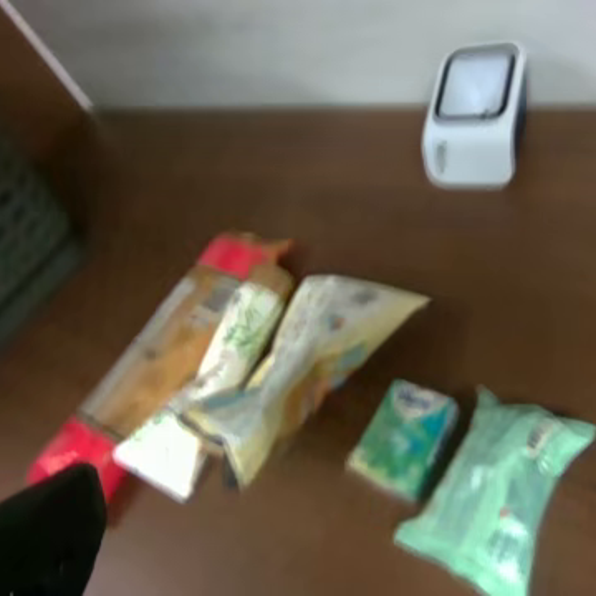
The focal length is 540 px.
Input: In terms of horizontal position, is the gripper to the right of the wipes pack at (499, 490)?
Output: no
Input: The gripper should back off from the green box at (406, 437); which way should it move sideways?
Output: left
